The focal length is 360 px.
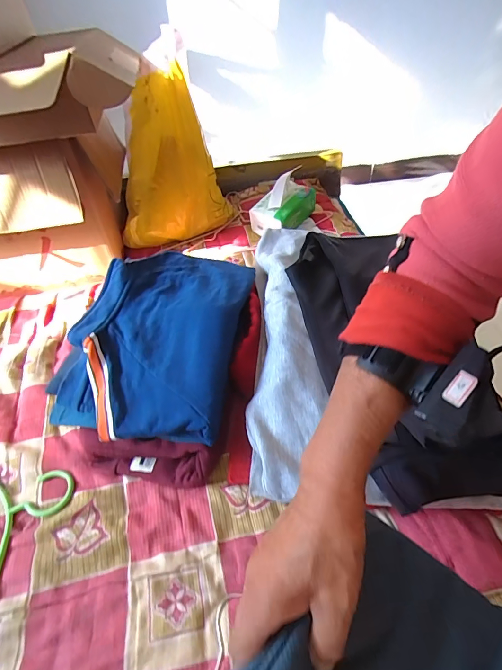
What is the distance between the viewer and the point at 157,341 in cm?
49.1

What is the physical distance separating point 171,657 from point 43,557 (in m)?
0.182

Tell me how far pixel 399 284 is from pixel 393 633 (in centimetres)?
25.2

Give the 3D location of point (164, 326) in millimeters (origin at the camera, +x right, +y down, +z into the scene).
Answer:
(-122, -13, 503)

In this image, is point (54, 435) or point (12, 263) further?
point (12, 263)

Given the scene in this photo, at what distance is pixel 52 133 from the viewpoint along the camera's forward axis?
19.28 inches

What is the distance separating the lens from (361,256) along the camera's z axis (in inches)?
25.18

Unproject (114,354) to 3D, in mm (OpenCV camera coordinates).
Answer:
(-183, 27, 482)

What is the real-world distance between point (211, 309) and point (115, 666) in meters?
0.400

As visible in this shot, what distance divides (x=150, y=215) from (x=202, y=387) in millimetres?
507

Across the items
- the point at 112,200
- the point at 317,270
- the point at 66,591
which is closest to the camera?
the point at 66,591

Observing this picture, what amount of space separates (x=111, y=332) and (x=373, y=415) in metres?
0.375

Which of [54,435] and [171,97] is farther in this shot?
[171,97]

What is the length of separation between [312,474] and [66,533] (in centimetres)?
34.2

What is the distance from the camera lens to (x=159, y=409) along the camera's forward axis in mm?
436

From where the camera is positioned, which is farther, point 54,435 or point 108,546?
point 54,435

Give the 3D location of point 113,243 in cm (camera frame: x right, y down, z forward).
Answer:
(-27.0, -18.0, 70.3)

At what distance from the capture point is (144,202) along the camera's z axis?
78.0cm

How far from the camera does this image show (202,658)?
0.348m

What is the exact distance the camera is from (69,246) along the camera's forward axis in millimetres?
693

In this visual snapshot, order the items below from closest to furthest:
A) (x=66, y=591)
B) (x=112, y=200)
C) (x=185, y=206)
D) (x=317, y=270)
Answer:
(x=66, y=591), (x=317, y=270), (x=112, y=200), (x=185, y=206)

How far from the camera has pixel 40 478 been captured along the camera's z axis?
47.3 cm

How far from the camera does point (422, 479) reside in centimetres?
36.1
